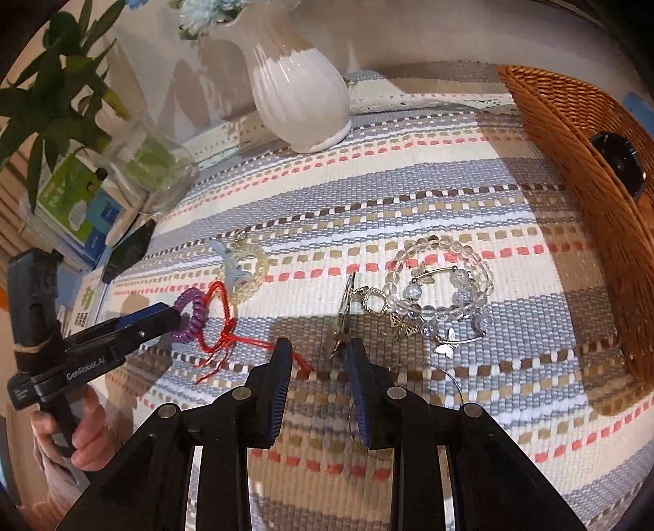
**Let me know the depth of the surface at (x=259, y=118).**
29.9 cm.

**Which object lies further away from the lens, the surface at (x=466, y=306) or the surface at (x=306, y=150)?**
The surface at (x=306, y=150).

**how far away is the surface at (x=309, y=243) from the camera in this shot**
18.8 cm.

